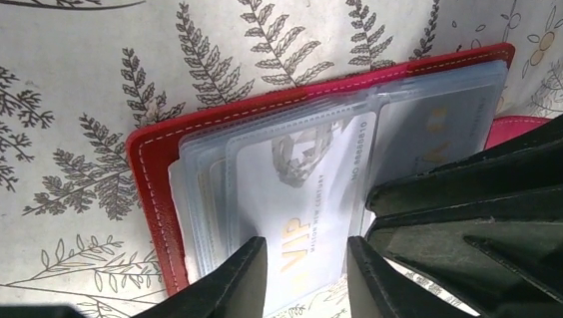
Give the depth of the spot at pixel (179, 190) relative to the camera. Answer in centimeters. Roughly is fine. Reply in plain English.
From where the picture was taken, the spot at pixel (179, 190) is about 13 centimeters away.
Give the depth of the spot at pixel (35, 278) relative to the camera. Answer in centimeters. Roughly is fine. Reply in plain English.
From where the picture was taken, the spot at pixel (35, 278) is about 14 centimeters away.
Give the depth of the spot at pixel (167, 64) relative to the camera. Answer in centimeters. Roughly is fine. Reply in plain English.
From where the picture was taken, the spot at pixel (167, 64) is about 12 centimeters away.
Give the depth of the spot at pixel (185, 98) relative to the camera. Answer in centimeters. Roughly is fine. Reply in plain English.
From where the picture was taken, the spot at pixel (185, 98) is about 13 centimeters away.
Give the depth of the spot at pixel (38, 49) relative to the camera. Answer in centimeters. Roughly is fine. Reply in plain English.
From where the picture was taken, the spot at pixel (38, 49) is about 10 centimeters away.
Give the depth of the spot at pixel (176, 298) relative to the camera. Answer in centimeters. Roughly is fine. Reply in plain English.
From where the picture was taken, the spot at pixel (176, 298) is about 9 centimeters away.
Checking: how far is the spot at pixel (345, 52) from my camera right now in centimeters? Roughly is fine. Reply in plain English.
The range from the camera to the spot at pixel (345, 52) is 14 centimeters.
